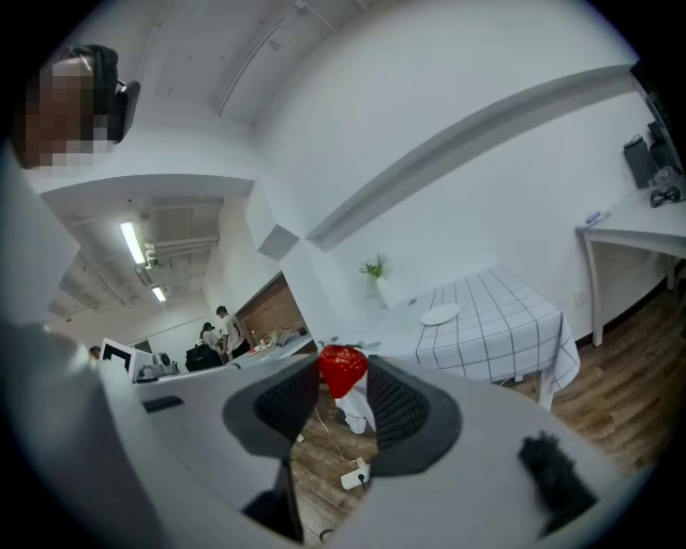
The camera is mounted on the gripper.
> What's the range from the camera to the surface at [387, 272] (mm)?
977mm.
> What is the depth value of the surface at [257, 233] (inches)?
45.2in.
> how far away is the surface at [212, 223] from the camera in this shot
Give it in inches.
92.2in.
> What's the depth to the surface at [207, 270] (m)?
3.226m.
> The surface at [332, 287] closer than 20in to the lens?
No.
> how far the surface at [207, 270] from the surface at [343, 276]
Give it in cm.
390.5cm.
